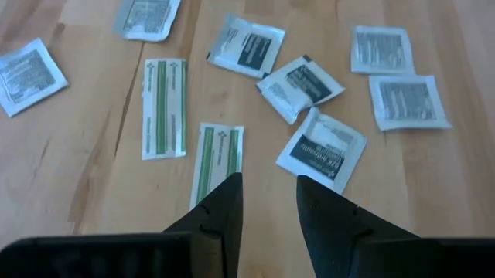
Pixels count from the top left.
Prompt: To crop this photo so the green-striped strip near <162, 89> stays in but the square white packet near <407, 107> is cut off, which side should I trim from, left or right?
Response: right

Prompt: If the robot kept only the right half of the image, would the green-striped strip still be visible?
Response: no

